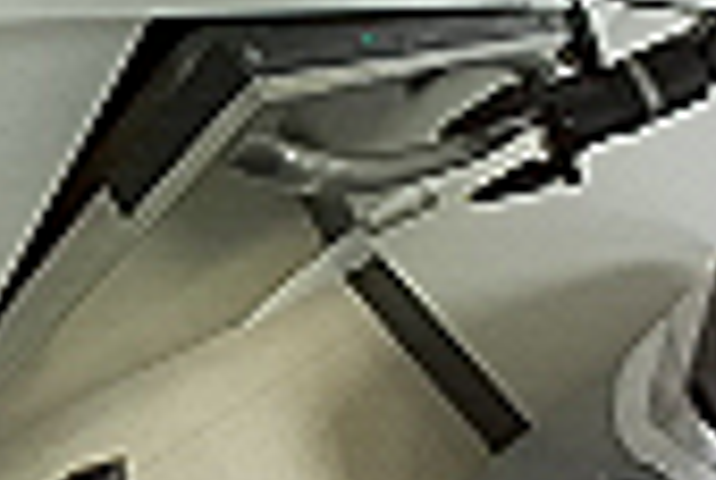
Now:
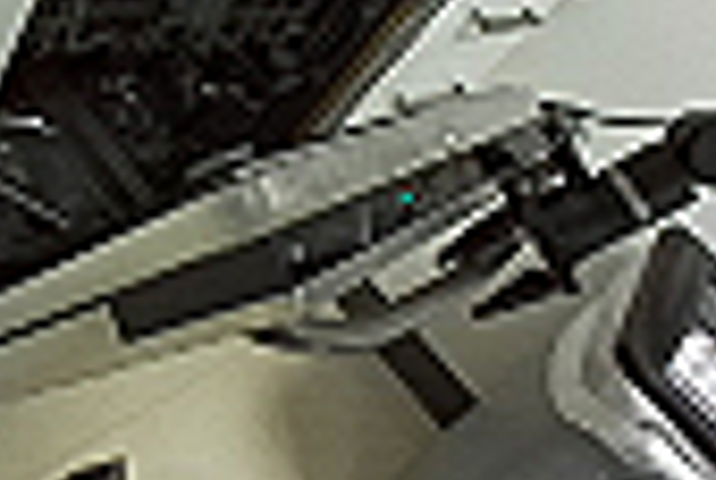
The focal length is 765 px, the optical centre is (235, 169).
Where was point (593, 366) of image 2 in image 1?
[662, 400]
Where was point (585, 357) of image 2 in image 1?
[653, 390]
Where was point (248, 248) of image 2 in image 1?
moved
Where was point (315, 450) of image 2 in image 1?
[365, 472]
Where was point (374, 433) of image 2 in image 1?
[425, 456]
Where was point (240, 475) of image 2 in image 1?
out of view
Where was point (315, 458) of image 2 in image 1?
out of view
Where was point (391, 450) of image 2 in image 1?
[443, 474]
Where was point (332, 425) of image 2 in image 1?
[382, 447]
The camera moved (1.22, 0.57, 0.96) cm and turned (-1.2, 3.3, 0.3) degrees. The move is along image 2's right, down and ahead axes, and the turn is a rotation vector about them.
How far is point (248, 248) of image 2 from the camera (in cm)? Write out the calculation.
In image 1: it moved, so can't triangulate
Depth ≈ 43.9 cm
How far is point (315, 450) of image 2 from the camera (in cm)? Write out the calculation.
In image 1: (365, 472)
Lens distortion: small
Corrected for the turn = (365, 472) rotated by (1.2, -3.3, -0.3) degrees = (321, 451)
Disparity in x = 321 - 315 = 6 px, too small to triangulate
Depth ≈ 144.5 cm
